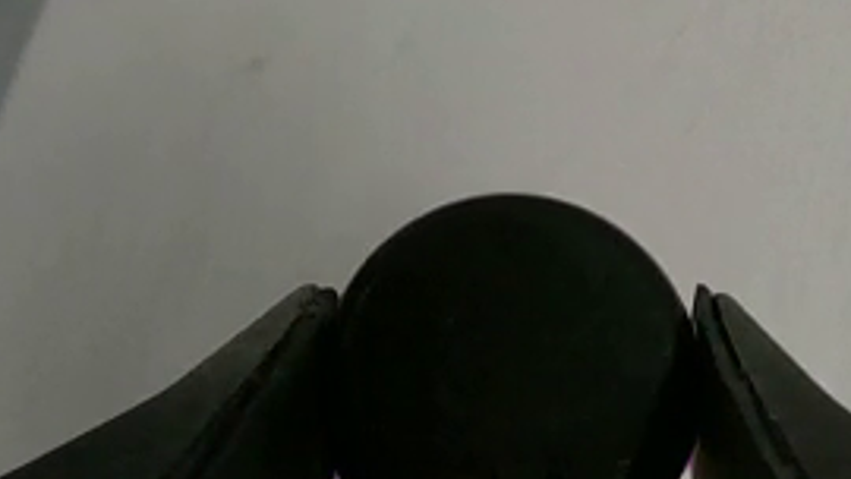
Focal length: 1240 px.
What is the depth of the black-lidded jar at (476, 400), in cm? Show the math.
Physical span ≈ 3.6 cm
Endpoints: (338, 400), (691, 400)
Span in the image = 691 − 338 = 353 px
Depth = focal length × physical span ÷ span in the image = 1240 × 3.6 ÷ 353 = 12.6 cm
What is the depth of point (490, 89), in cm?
25.6
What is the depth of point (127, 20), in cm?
25.6
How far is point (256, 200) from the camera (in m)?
0.244
